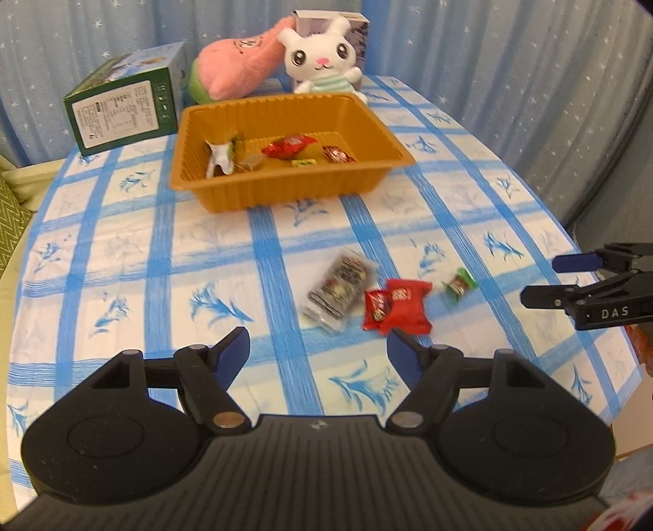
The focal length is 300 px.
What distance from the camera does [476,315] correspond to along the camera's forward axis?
11.38 inches

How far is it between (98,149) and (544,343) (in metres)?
0.73

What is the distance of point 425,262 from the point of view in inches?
12.96

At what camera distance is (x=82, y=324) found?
0.24 meters

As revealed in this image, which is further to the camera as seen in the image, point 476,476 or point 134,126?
point 134,126

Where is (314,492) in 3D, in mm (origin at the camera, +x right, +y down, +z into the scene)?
(-1, 40, 41)

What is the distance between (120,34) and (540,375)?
38.43 inches

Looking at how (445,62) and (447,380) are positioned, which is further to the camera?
(445,62)

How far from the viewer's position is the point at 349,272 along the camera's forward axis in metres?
0.29

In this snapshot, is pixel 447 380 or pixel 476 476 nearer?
pixel 476 476

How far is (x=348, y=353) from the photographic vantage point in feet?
0.85

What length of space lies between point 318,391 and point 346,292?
91 mm

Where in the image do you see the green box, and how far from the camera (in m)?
(122, 108), 0.383 m

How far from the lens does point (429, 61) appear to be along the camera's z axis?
667 mm

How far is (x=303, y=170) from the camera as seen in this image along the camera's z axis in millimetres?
299

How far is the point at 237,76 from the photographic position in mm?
450

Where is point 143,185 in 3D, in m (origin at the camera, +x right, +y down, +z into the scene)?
(-0.247, -0.103, 0.370)

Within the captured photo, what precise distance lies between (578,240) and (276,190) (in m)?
1.34
